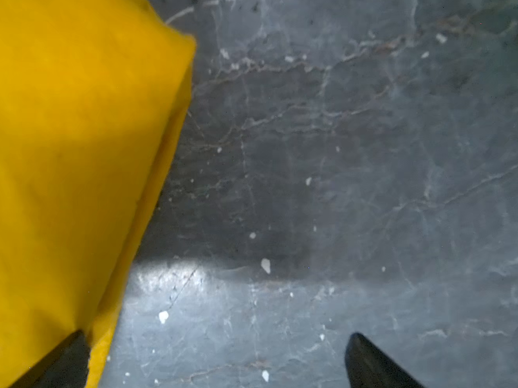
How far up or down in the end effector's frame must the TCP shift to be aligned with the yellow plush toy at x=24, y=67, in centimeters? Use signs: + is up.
8.4

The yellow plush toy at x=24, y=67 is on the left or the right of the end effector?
left

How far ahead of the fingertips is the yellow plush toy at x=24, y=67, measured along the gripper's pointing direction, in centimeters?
2.3

